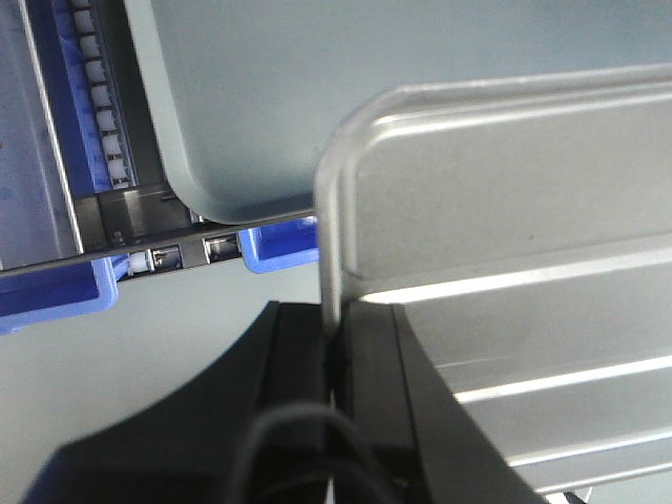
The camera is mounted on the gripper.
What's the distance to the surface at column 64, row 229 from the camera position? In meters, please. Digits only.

0.238

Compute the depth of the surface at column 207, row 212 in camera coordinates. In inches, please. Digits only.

10.0

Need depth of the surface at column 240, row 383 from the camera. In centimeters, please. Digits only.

7.7

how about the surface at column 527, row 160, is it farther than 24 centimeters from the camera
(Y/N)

N

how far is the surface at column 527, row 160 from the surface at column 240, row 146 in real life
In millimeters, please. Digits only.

170

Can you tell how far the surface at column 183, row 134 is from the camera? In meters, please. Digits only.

0.258

